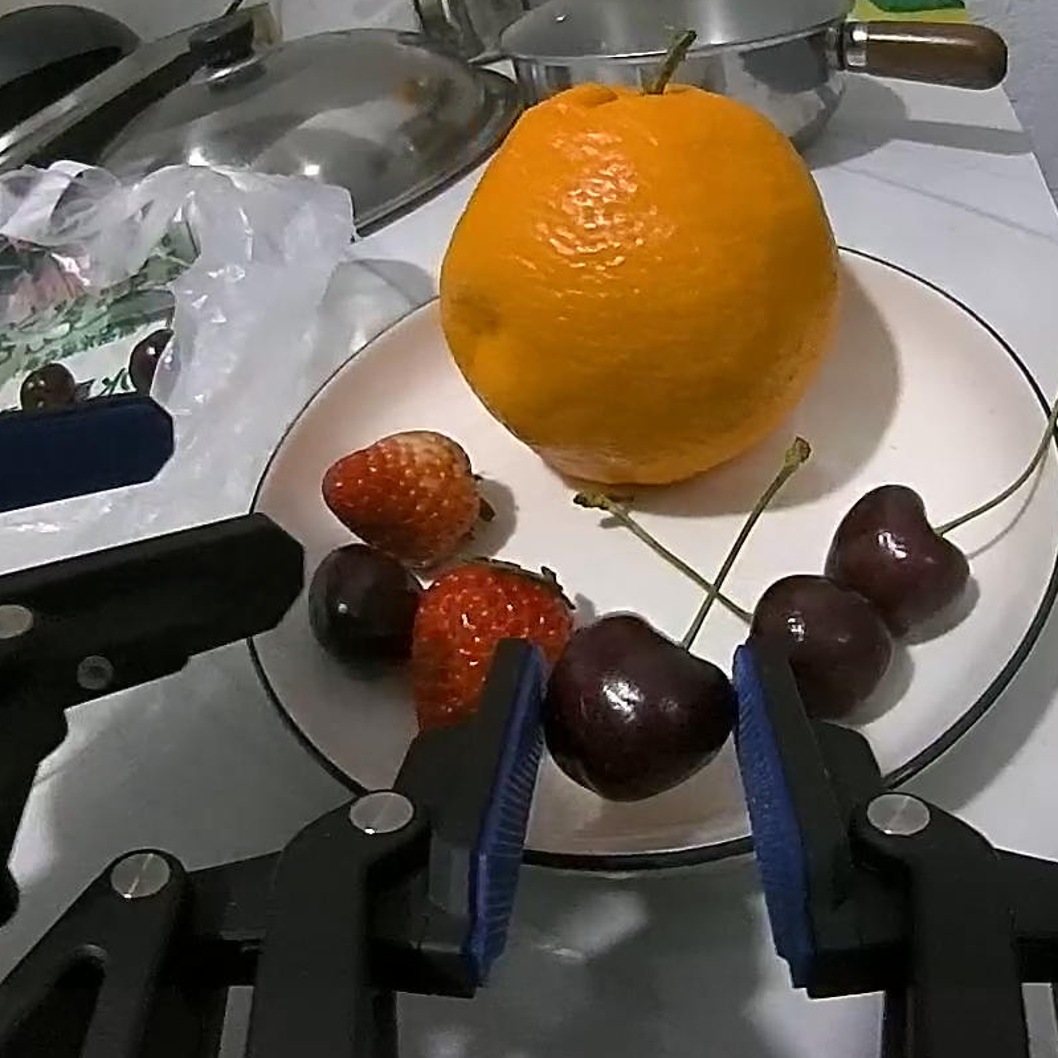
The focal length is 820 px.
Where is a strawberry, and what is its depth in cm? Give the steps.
Pixel: (482, 604)
Endpoints: (412, 672), (554, 581)
Apparent span = sqrt((554 - 412)^2 + (672 - 581)^2) = 169 px
Real span: about 3.2 cm
Distance from the camera = focal length * real span / apparent span = 820 * 3.2 / 169 = 15.5 cm
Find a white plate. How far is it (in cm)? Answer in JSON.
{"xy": [923, 395], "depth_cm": 20.2}
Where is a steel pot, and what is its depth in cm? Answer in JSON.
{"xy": [776, 41], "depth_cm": 28.8}
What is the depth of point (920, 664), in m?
0.146
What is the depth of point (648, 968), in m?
0.126
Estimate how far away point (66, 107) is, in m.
0.436
